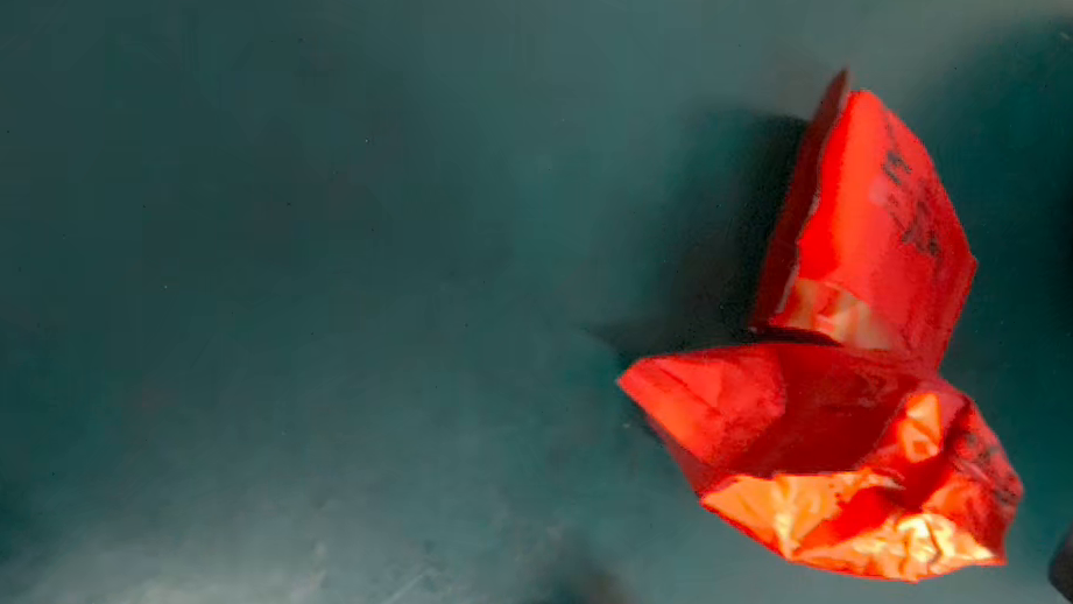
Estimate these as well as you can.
The overall length of the red packet at (831, 450) works out to 7.6 cm.
The distance between the camera and the red packet at (831, 450) comes out to 15.0 cm.
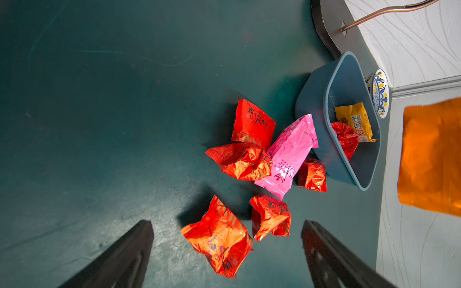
The distance between the camera and the red packet at (218, 237) comes out to 18.3 cm.
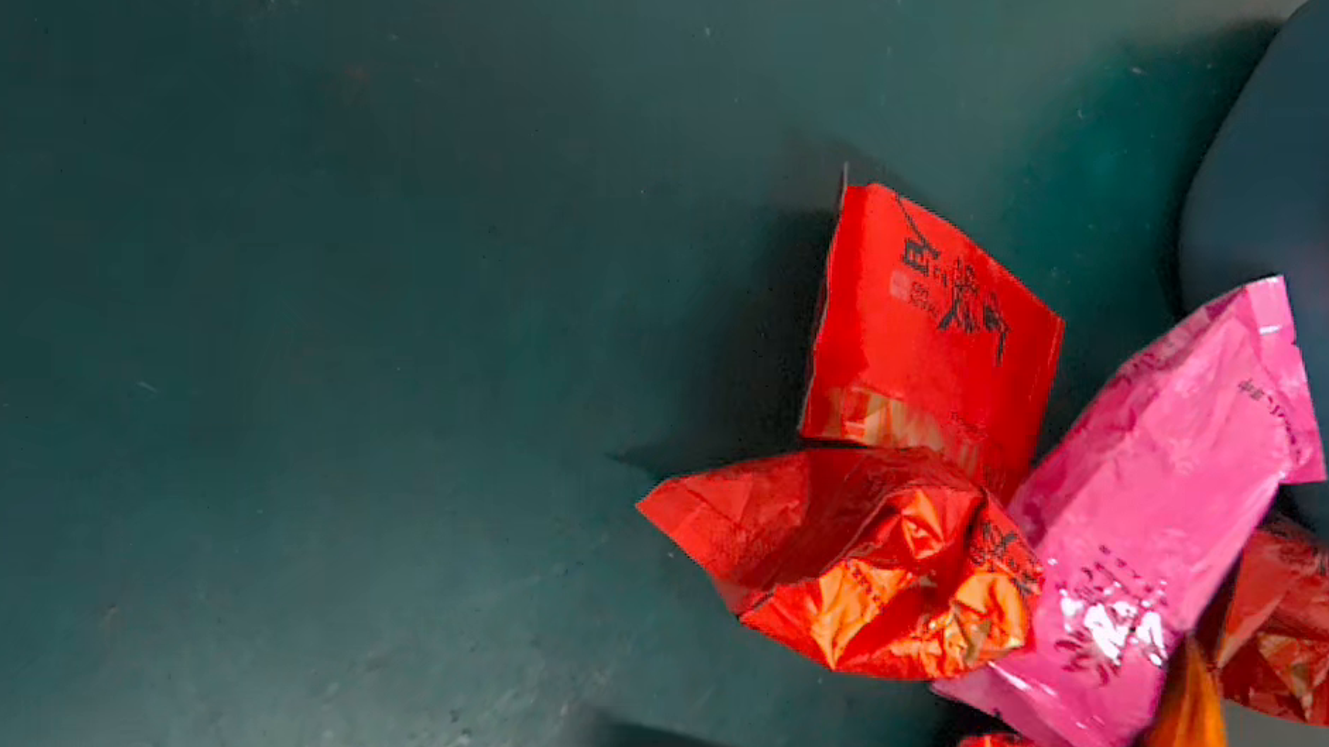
The distance between the camera and the pink bag at (1139, 507) comes out to 22.6 cm.
